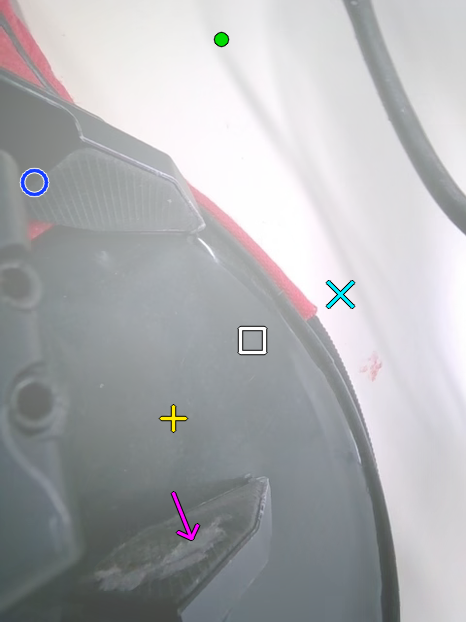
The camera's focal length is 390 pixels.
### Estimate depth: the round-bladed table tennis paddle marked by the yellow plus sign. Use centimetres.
9.4 cm

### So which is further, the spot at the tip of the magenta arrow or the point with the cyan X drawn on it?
The point with the cyan X drawn on it

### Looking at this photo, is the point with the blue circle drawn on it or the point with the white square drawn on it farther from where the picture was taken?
The point with the white square drawn on it

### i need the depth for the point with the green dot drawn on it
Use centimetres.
12.2 cm

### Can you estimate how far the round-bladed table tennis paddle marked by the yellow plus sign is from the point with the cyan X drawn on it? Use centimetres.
7.4 cm

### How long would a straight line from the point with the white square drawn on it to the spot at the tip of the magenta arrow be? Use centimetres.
5.0 cm

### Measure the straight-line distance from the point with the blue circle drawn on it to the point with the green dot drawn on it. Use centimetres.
9.1 cm

